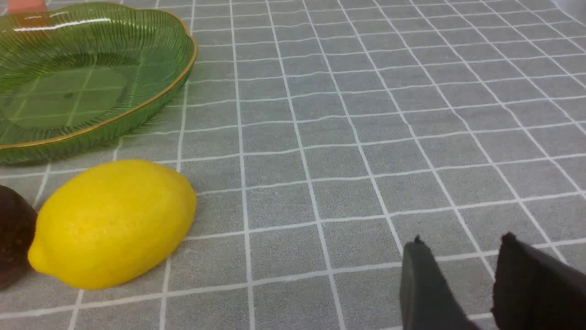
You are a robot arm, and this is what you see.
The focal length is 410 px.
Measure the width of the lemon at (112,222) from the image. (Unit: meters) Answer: 0.066m
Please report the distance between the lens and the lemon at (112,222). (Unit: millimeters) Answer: 213mm
